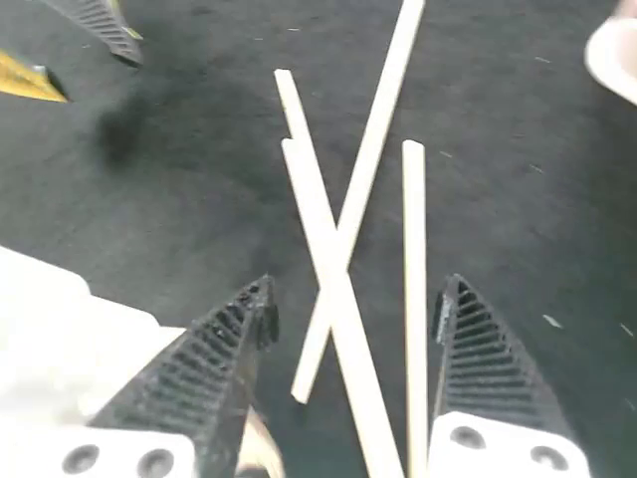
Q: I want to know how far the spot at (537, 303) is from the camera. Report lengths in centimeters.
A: 17.0 centimeters
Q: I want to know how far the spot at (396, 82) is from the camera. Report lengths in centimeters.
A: 21.3 centimeters
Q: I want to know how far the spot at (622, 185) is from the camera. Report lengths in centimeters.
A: 17.6 centimeters
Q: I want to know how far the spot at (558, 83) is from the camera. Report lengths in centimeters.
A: 19.5 centimeters
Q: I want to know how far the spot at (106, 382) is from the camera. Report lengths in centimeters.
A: 19.6 centimeters
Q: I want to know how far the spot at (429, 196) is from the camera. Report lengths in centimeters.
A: 19.2 centimeters
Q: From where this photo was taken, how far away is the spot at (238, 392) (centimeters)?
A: 9.8 centimeters
